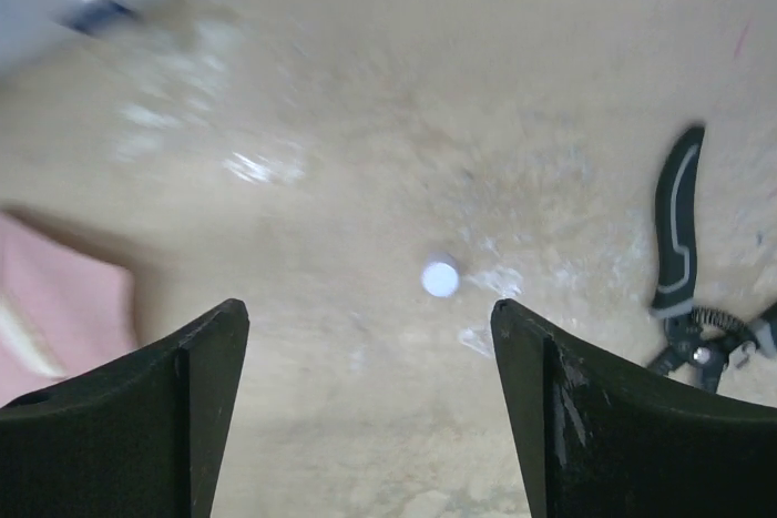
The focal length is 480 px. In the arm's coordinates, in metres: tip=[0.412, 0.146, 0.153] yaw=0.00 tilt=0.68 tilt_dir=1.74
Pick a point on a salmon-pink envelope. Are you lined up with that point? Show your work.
Salmon-pink envelope: pixel (18, 306)
Going straight down, the gripper lands at: (403, 268)
Gap right in the picture ≈ -0.265 m
Gap up in the picture ≈ -0.032 m
Picture right, in the arm's axes = (cos(yaw), sin(yaw)) = (cos(0.00), sin(0.00)) = (1.000, 0.000)
Picture up, in the arm's axes = (-sin(yaw), cos(yaw)) = (0.000, 1.000)
Move = gap right × picture right + gap up × picture up = -0.265 × (1.000, 0.000) + (-0.032) × (0.000, 1.000) = (-0.265, -0.032) m
New position = tip + move = (0.412, 0.146) + (-0.265, -0.032) = (0.147, 0.114) m
Length of the move = √((-0.265)² + (-0.032)²) = 0.267 m
Lined up (within 0.02 m)? 0.267 ≥ 0.02, so no
